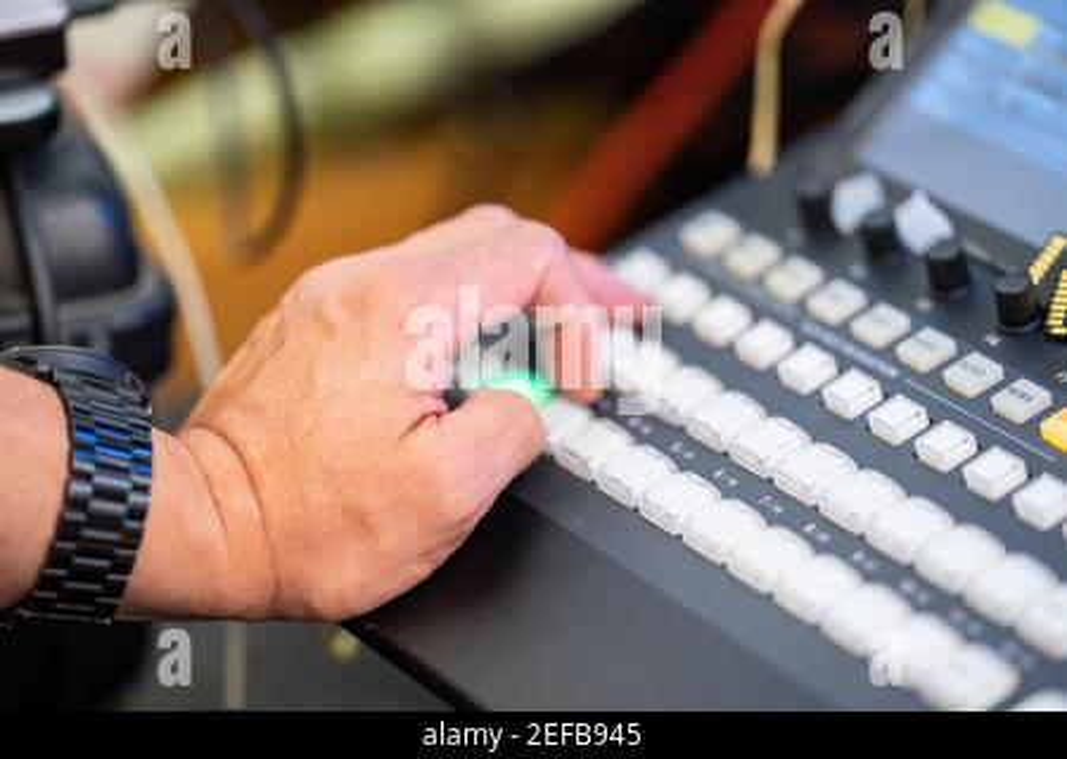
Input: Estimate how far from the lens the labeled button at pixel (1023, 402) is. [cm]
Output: 53.6
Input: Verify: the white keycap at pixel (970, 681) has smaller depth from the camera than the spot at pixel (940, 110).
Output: yes
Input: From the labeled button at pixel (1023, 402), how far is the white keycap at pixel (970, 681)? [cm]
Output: 8.0
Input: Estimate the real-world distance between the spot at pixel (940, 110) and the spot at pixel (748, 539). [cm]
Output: 14.5
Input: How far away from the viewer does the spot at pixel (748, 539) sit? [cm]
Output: 51.7
